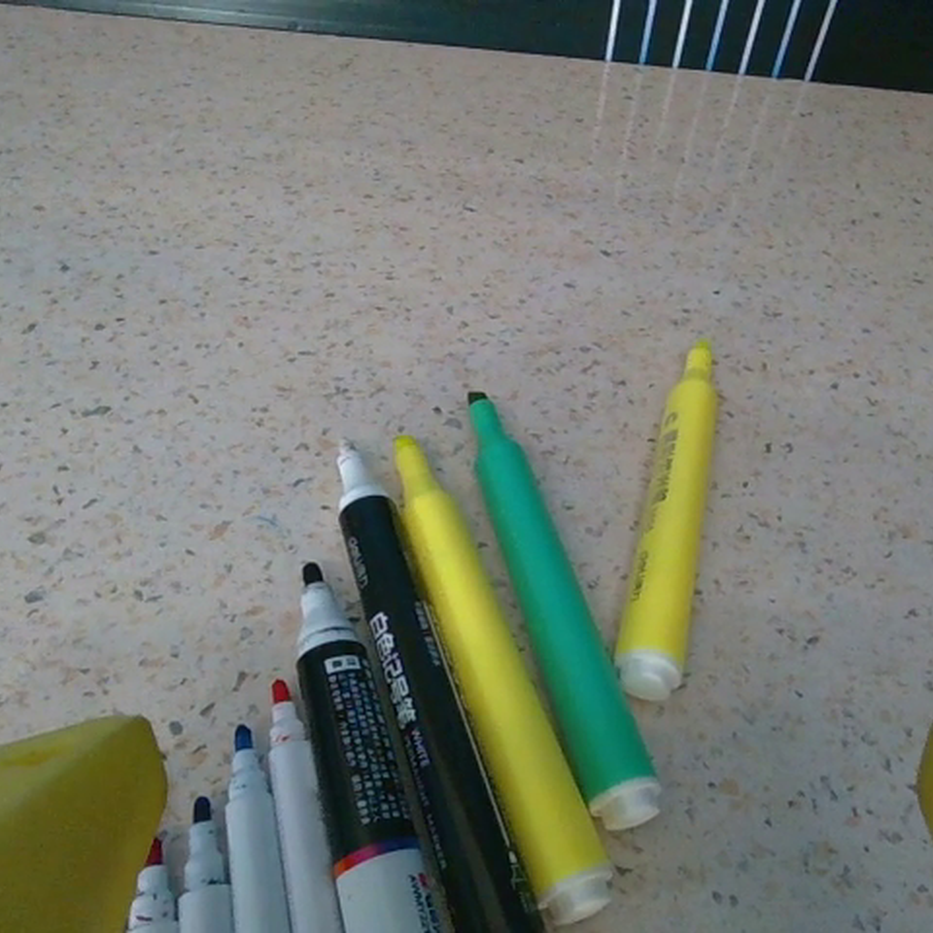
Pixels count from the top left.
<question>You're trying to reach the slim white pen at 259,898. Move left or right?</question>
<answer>left</answer>
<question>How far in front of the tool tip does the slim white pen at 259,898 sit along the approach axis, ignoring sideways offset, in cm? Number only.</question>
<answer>1.7</answer>
